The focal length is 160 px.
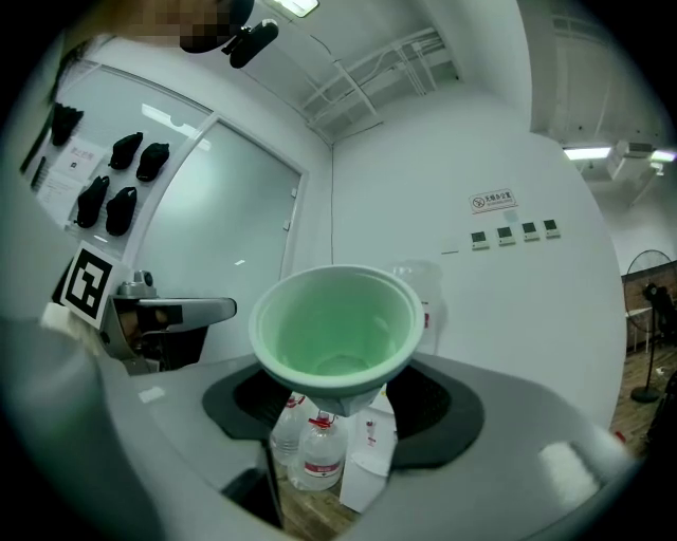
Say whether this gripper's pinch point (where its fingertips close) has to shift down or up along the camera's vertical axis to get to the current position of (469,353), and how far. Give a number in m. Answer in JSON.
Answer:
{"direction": "down", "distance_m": 0.344}

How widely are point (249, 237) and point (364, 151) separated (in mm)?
1342

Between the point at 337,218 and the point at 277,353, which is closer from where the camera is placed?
the point at 277,353

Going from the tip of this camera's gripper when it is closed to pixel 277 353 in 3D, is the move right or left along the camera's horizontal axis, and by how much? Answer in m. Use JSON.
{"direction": "left", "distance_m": 0.026}

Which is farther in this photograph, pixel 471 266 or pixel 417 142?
pixel 417 142

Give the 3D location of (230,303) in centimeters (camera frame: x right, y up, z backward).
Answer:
(-12.6, -4.1, -16.3)

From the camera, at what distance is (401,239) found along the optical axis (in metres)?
0.938

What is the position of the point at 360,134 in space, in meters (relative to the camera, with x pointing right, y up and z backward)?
(0.244, 1.531, -1.507)

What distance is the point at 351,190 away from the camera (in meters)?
1.327

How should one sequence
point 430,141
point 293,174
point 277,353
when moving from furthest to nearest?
point 293,174 > point 430,141 > point 277,353

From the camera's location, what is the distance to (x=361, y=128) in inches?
60.61

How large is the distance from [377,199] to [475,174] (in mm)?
689

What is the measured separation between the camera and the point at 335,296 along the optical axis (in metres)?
0.105

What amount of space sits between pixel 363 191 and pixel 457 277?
956mm

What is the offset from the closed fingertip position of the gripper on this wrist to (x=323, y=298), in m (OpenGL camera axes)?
(-0.003, 0.033, 0.003)

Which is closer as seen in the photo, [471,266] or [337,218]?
[471,266]

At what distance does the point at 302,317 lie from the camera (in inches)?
3.90

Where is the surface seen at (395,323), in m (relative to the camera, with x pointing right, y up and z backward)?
(0.035, -0.035, -0.093)

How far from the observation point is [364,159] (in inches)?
52.97

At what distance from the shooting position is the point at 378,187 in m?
1.154

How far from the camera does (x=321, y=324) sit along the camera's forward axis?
0.353 ft

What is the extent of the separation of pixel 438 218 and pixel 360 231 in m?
0.537

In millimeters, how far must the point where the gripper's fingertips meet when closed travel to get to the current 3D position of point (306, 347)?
16

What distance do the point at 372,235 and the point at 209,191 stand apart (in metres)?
1.172

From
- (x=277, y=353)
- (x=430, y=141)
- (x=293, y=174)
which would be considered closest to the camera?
(x=277, y=353)

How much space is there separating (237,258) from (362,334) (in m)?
1.107

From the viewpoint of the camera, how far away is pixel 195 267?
2.521ft
